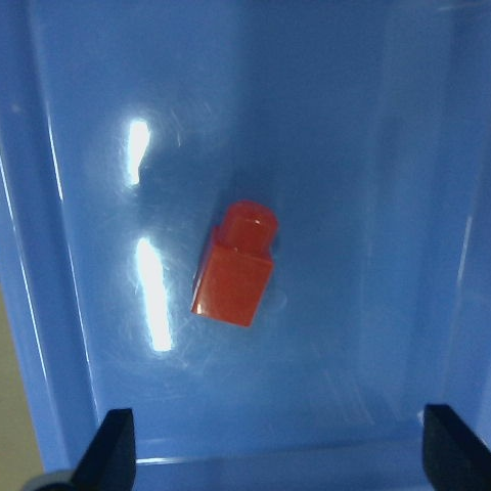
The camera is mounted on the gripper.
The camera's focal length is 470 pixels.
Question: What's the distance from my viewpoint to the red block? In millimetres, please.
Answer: 218 mm.

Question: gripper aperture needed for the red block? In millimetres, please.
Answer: 31 mm.

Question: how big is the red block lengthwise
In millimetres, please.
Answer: 58 mm.

